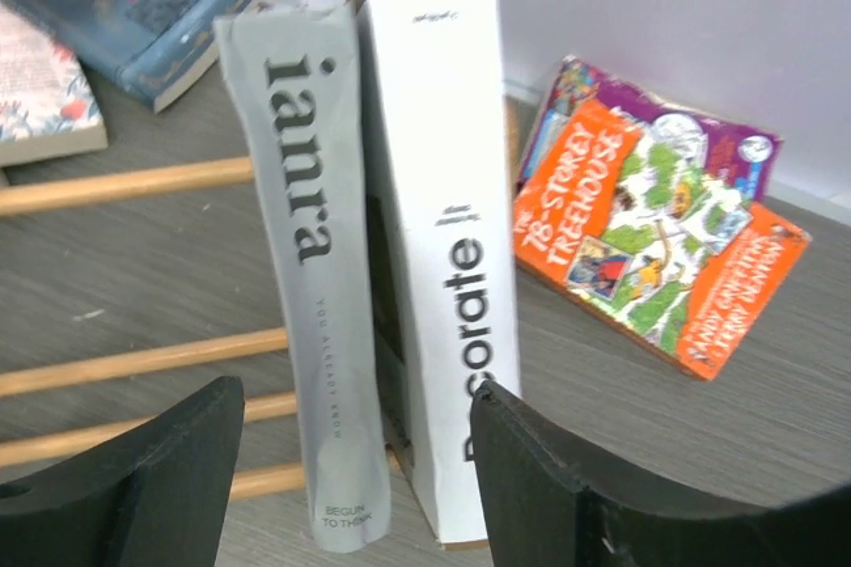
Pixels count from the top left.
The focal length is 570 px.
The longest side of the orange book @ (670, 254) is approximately 19.6 centimeters.
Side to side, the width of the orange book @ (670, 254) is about 13.3 centimeters.
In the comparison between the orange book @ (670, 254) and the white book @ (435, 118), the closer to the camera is the white book.
